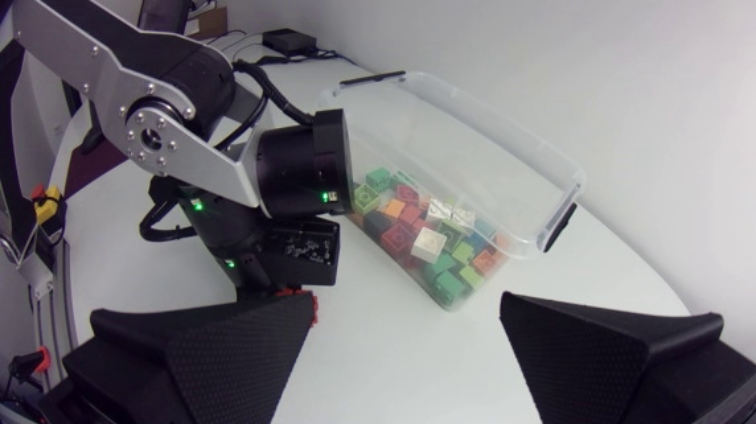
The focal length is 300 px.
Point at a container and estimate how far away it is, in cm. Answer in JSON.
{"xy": [473, 218], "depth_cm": 22.5}
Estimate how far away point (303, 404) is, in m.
0.25
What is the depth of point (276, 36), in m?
0.86
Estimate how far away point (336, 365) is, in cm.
28.5
